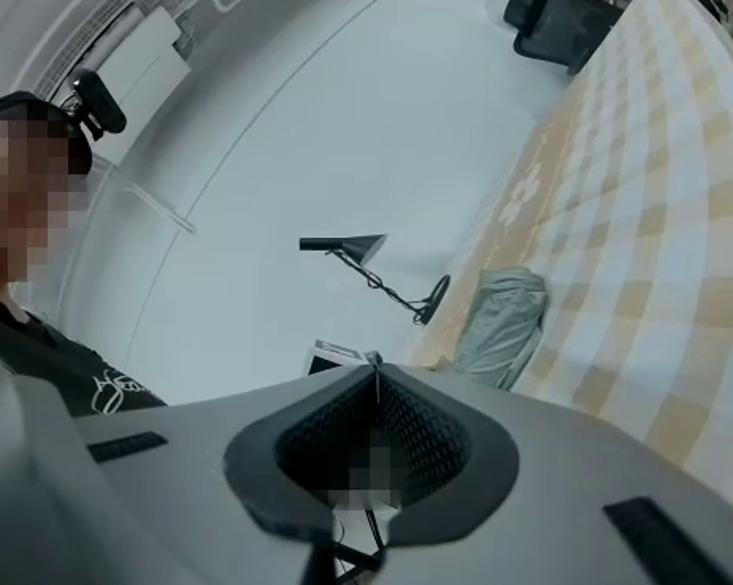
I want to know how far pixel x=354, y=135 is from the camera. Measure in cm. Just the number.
107.0
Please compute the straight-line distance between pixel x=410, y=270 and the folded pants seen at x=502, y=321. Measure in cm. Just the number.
87.0
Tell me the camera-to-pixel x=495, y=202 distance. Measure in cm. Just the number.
68.1
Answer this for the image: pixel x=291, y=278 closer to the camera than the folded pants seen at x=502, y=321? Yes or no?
No.
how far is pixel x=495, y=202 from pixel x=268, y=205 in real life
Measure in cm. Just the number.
104.3
